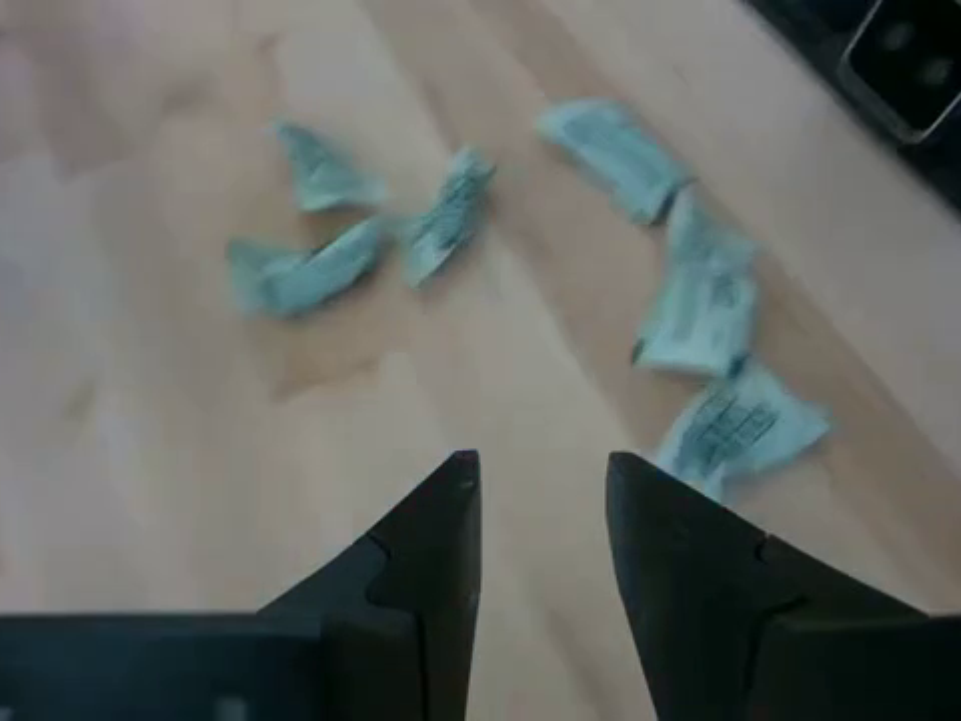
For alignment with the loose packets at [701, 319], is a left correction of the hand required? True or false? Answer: false
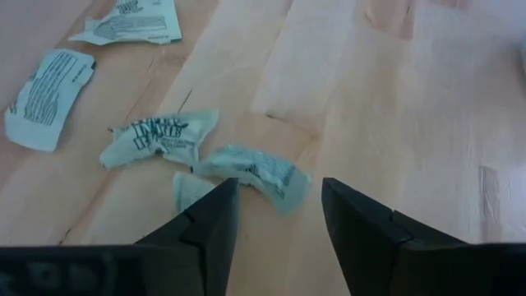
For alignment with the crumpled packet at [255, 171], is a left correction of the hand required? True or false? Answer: true
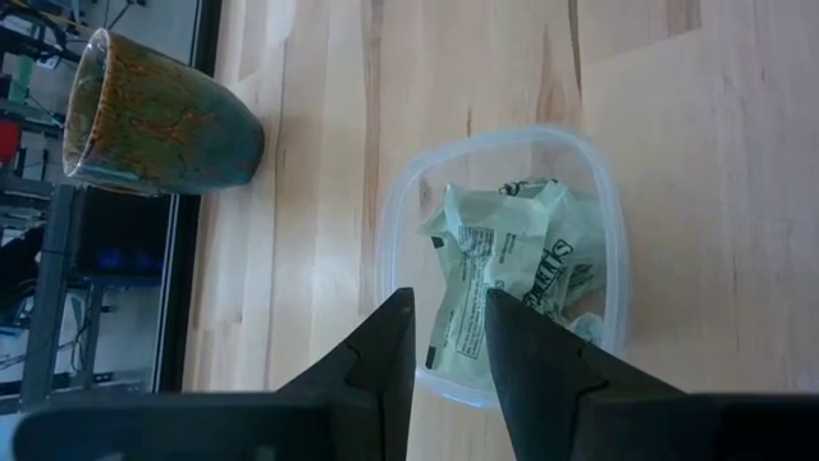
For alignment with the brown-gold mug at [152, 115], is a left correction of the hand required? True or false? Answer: true
